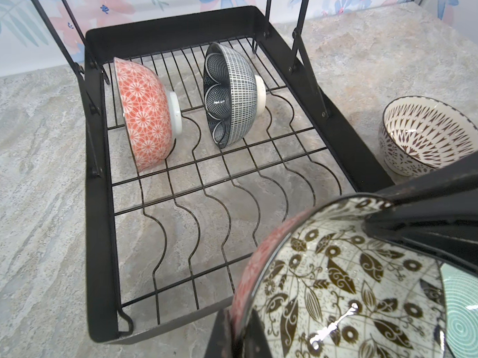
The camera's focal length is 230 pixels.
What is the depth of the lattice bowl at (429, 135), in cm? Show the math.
Actual size ≈ 11.6 cm
Edges: (381, 146), (465, 116)
Size in pixels = √((465 - 381)² + (146 - 116)²) = 89 px
Depth = focal length × actual size / size in pixels = 230 × 11.6 / 89 = 30.0 cm
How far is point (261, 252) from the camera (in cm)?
9.3
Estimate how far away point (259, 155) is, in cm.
31.6
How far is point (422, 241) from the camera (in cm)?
11.1
